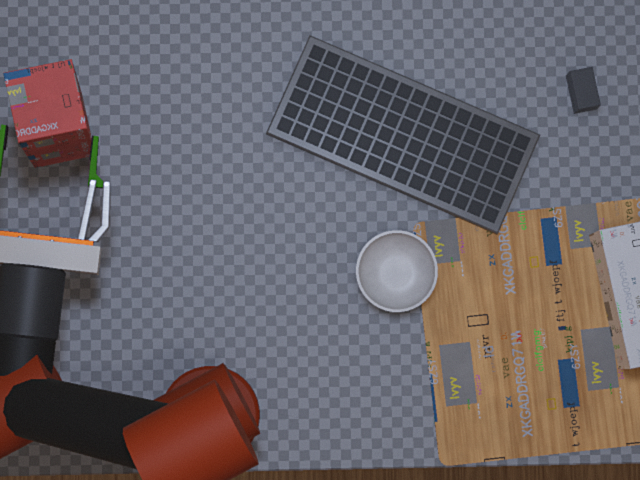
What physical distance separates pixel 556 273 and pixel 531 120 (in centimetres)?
18.7

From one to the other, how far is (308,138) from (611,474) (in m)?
1.198

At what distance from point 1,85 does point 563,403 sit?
2.534 ft

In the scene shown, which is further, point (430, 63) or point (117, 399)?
point (430, 63)

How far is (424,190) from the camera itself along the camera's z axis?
1704mm

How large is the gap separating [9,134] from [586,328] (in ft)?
2.389

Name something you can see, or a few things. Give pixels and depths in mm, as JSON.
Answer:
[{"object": "box", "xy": [49, 113], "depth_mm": 1470}, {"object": "block", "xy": [583, 90], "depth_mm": 1705}]

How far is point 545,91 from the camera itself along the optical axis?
1.735 meters

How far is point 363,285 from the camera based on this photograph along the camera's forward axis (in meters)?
1.692

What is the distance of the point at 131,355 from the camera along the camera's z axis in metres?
1.705

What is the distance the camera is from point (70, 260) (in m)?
1.539

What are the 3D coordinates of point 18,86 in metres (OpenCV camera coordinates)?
(-0.308, -0.157, 1.468)

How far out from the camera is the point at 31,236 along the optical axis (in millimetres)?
1545

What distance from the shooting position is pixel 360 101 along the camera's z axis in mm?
1712

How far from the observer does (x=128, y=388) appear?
5.584 feet

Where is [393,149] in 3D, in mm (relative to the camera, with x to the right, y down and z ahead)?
(87, -108, 1708)

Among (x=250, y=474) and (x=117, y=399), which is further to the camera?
(x=250, y=474)

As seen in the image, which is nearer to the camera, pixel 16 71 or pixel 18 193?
pixel 16 71
